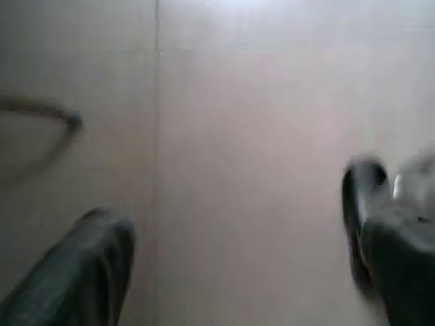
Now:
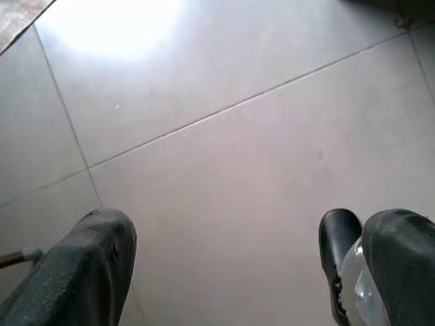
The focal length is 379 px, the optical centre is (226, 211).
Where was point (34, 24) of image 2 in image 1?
out of view
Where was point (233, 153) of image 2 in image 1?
[305, 86]
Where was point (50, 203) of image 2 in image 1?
[108, 73]
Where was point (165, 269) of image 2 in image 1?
[195, 174]
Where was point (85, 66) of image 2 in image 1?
out of view
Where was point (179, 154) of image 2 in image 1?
[252, 68]
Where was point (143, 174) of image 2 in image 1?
[210, 75]
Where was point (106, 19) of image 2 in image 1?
out of view
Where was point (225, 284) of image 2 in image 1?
[248, 209]
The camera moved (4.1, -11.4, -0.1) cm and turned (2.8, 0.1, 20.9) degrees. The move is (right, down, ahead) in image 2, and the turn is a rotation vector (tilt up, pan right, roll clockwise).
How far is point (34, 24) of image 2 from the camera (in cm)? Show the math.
Match in image 1: out of view, so can't triangulate
Depth by eye: about 68.7 cm
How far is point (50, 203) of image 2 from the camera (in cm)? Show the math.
Match in image 1: (108, 73)
Lens distortion: small
Corrected for the turn = (108, 73) rotated by (-2.8, -0.1, -20.9) degrees = (71, 143)
Shift in y = 143 - 203 = -60 px
Pixels from centre = 143 - 211 = -68 px
Depth = (focal length * move down - pixels from centre * move ahead) / shift = (379 * (-11.4) - (-68) * (-0.1)) / (-60) = (-4320.6 - 6.8) / (-60) = -4327.4 / (-60) = 72.1 cm
